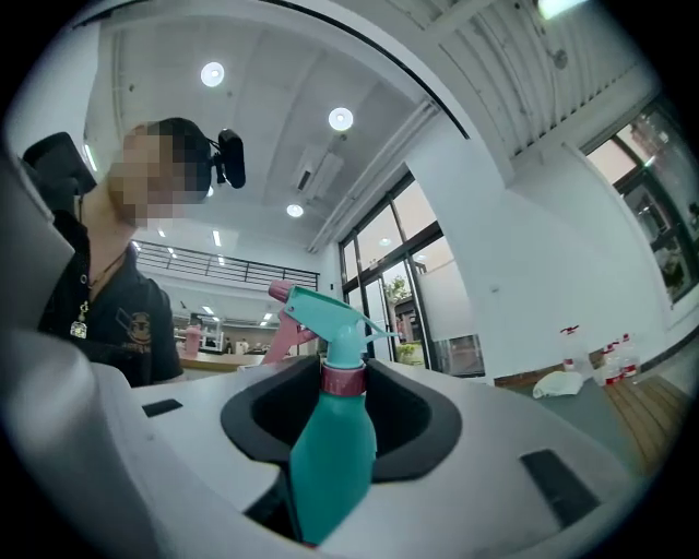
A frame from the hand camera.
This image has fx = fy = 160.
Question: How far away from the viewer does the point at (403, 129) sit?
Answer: 2.61 metres.

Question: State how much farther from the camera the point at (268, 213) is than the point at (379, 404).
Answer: 4.44 metres.

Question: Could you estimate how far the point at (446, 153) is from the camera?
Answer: 2.28 metres.

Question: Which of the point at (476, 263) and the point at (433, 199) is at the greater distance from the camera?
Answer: The point at (433, 199).

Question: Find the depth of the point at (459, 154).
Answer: 2.09 metres.

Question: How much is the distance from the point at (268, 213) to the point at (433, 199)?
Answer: 4.39 metres.

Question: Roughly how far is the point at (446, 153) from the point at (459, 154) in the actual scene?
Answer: 0.27 metres.

